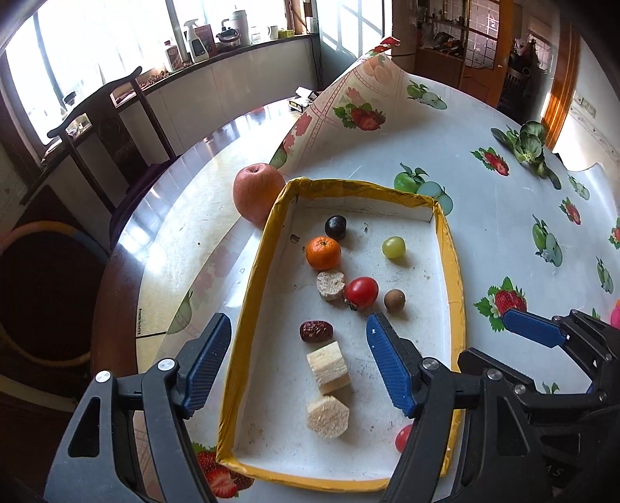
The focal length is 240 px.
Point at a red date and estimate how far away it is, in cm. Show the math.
Position in the image: (316, 331)
Opposite edges: (299, 331), (333, 331)
Size in the image = 333 - 299 = 34 px
Physical size ~ 3.0 cm
Depth = focal length * physical size / size in the image = 240 * 3.0 / 34 = 21.2 cm
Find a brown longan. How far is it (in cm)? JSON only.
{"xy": [395, 300], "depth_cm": 20.5}
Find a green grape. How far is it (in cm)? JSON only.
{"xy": [393, 247], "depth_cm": 23.7}
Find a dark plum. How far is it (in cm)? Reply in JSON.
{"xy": [336, 226], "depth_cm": 25.6}
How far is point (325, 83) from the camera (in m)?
1.42
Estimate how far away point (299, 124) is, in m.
0.32
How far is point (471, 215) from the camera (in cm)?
26.7
